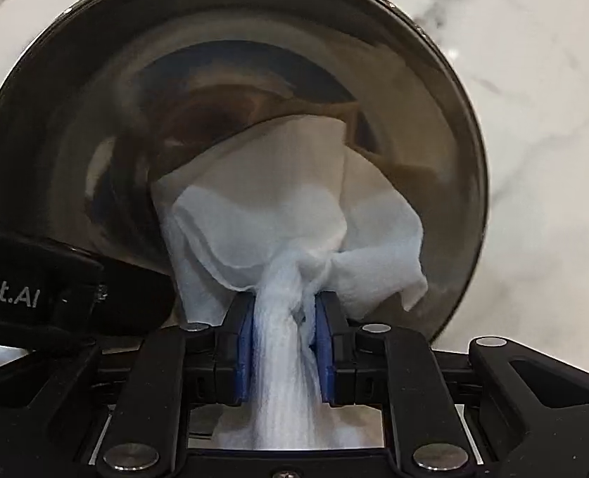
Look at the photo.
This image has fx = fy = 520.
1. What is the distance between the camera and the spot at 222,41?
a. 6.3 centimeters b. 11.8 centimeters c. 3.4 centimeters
b
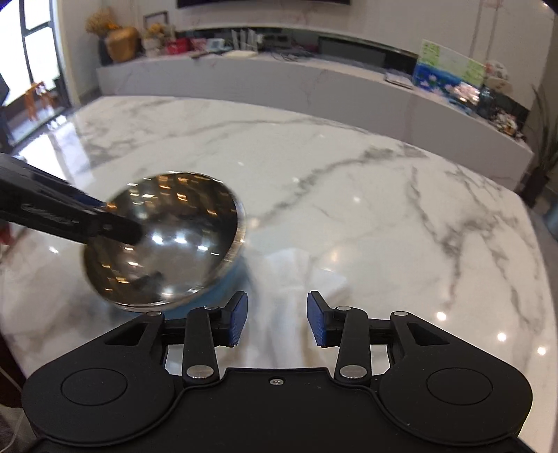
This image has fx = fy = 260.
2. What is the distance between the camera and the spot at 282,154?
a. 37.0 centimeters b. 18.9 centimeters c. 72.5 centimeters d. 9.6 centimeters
a
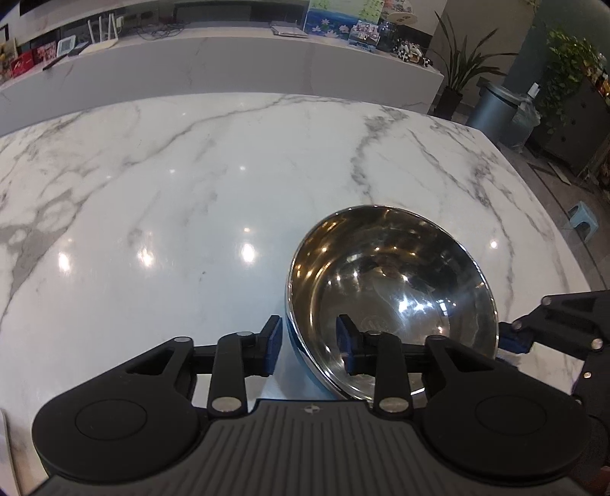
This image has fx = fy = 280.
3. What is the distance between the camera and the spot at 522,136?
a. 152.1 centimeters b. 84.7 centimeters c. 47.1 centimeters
a
